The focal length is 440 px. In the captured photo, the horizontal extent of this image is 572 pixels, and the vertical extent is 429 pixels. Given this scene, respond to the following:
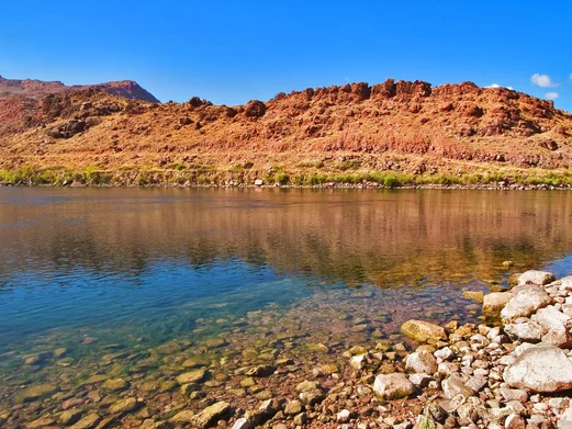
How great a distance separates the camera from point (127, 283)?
15628mm

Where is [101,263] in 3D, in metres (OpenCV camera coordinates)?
(-7.76, 2.08, 18.78)

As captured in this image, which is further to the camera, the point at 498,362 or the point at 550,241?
the point at 550,241

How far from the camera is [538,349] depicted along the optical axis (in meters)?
7.47

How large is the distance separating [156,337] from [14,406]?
334 centimetres

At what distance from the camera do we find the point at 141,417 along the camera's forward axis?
284 inches

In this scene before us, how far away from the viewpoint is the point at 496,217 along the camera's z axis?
1372 inches

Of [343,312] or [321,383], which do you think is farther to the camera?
[343,312]

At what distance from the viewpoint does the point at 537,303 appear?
1118 centimetres

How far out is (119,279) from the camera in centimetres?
1626

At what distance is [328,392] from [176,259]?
13.3 m

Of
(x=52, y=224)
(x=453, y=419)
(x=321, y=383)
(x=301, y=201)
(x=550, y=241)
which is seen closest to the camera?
(x=453, y=419)

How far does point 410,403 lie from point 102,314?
887cm

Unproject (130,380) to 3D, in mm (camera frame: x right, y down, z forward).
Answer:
(-2968, 3162, 8492)

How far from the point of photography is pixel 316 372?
8511 millimetres

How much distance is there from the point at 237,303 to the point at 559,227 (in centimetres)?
2572

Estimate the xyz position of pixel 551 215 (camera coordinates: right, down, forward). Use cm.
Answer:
(2253, 10, 3651)

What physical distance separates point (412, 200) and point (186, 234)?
33669 millimetres

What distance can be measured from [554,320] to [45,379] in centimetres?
1081

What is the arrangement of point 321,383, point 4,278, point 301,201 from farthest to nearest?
point 301,201 > point 4,278 > point 321,383

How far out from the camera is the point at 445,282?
1547cm

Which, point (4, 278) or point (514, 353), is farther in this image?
point (4, 278)

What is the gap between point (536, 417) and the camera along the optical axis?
6250 millimetres
